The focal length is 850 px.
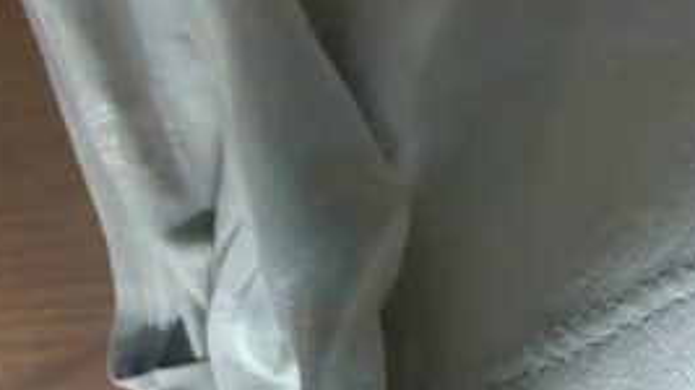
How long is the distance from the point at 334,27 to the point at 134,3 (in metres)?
0.052

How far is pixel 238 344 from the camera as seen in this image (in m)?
0.211

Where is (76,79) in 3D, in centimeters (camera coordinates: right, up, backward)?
(-6.1, 2.6, -19.0)

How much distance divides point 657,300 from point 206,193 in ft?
0.350

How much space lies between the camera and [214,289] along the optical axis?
209 mm

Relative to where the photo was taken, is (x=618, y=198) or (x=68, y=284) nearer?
(x=618, y=198)

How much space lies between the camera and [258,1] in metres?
0.150

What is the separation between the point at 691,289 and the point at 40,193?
0.184 meters

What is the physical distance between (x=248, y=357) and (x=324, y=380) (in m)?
0.104

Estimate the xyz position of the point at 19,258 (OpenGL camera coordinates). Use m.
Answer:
(-0.104, -0.020, -0.270)

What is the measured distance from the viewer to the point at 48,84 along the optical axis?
0.227 metres

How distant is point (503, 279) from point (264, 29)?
61mm

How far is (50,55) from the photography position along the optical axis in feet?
0.620

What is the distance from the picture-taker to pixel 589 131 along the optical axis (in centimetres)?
15.4

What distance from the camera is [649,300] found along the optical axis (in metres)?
0.147

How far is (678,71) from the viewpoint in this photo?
152 millimetres

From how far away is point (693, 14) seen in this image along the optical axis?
0.152m

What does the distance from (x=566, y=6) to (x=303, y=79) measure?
0.170 feet

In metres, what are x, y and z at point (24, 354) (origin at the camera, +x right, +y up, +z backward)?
(-0.112, -0.056, -0.297)
